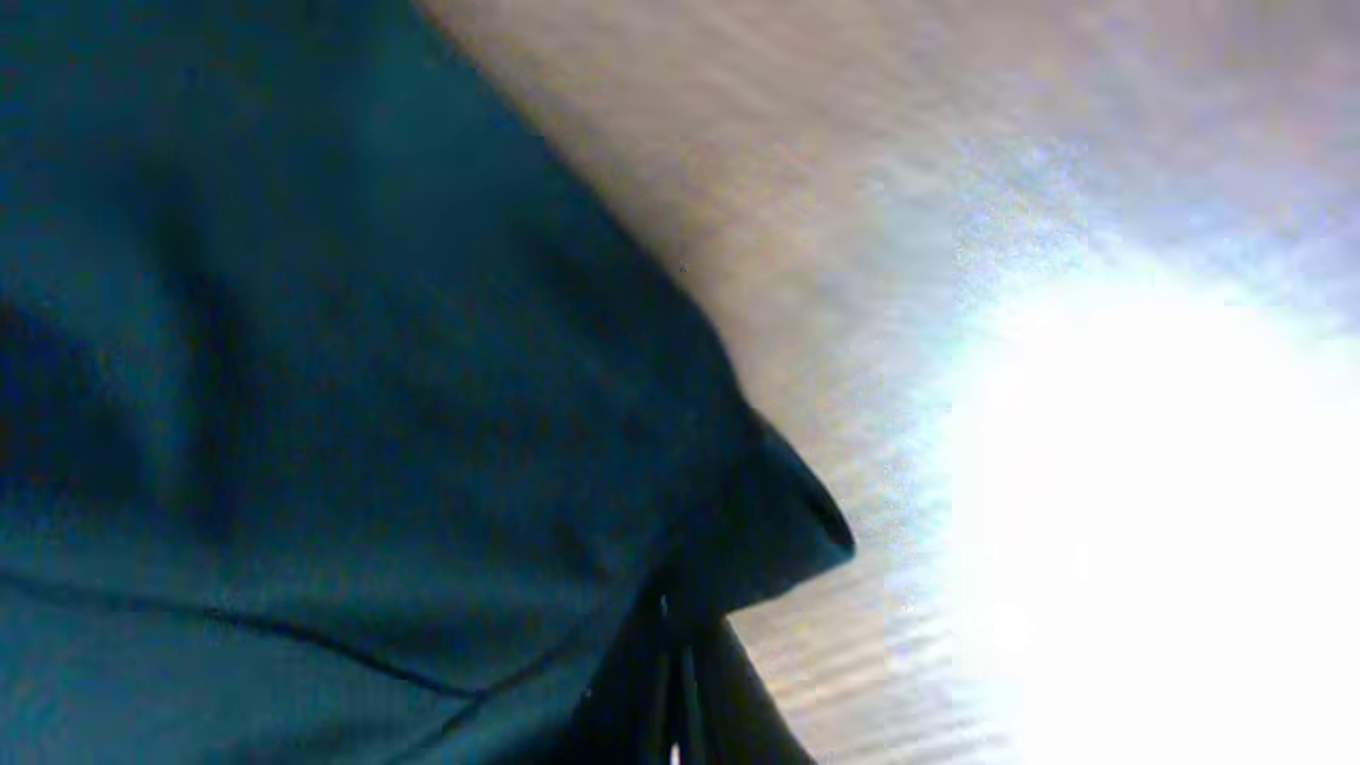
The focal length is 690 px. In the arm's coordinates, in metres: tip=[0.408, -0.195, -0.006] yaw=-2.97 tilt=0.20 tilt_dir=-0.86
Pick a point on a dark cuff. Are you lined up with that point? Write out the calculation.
Dark cuff: pixel (768, 521)
Going straight down, the gripper lands at: (675, 618)
Gap right in the picture ≈ 0.012 m
Gap up in the picture ≈ 0.016 m
Picture right, in the arm's axes = (cos(yaw), sin(yaw)) = (cos(-2.97), sin(-2.97)) = (-0.985, -0.171)
Picture up, in the arm's axes = (-sin(yaw), cos(yaw)) = (0.171, -0.985)
Move = gap right × picture right + gap up × picture up = 0.012 × (-0.985, -0.171) + 0.016 × (0.171, -0.985) = (-0.009, -0.018) m
Goal = tip + move = (0.408, -0.195) + (-0.009, -0.018) = (0.399, -0.213) m
Length of the move = √((-0.009)² + (-0.018)²) = 0.02012 m
Lined up (within 0.02 m)? 0.02012 ≥ 0.02, so no
